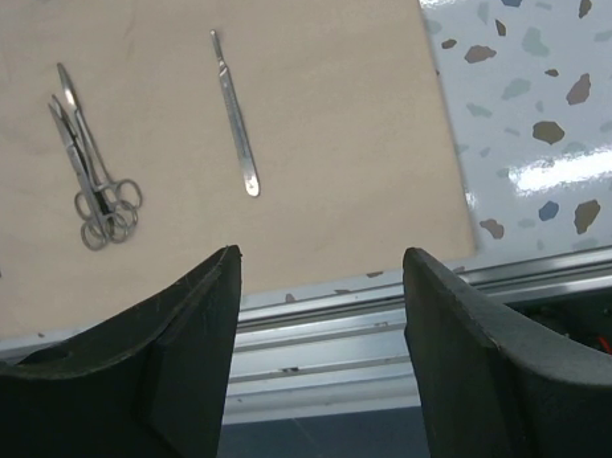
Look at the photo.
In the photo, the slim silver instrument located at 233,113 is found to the left of the gripper.
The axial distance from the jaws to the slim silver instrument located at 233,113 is 23.9 centimeters.
